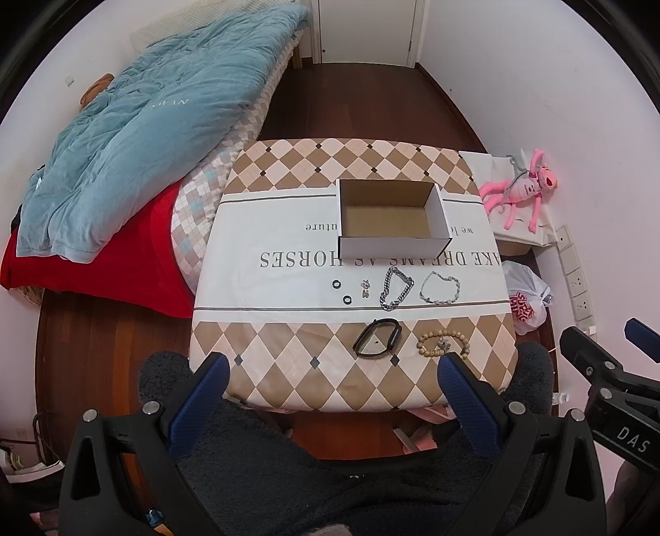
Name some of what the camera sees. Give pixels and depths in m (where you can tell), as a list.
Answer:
- empty white cardboard box [392,221]: 0.452 m
- blue quilt [136,136]: 0.343 m
- dark fleece sleeve [309,466]: 0.285 m
- finer silver chain [439,287]
- diamond-pattern cloth [289,355]: 0.368 m
- wooden bead bracelet [442,344]

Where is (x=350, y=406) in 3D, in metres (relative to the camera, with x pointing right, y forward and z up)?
(0.028, 0.340, -0.186)

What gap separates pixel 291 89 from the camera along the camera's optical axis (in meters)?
1.447

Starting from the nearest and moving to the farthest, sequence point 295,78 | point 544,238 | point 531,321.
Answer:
1. point 531,321
2. point 544,238
3. point 295,78

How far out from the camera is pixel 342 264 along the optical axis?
423mm

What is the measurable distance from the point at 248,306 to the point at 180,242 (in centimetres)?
20.0

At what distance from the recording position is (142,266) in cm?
45.6

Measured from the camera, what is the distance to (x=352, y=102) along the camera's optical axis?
1351 mm

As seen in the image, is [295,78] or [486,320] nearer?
[486,320]

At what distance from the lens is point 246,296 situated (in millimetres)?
403

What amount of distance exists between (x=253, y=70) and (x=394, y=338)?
80.8 centimetres

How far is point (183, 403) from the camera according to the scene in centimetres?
6.9

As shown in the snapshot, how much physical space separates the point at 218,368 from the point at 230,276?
1.145 feet

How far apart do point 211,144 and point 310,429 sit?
849mm

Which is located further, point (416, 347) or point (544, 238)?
point (544, 238)

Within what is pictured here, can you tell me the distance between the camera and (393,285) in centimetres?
40.8

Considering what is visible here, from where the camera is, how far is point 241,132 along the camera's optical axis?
57.9 centimetres

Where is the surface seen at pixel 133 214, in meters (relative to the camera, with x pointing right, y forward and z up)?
(-0.402, 0.384, 0.133)
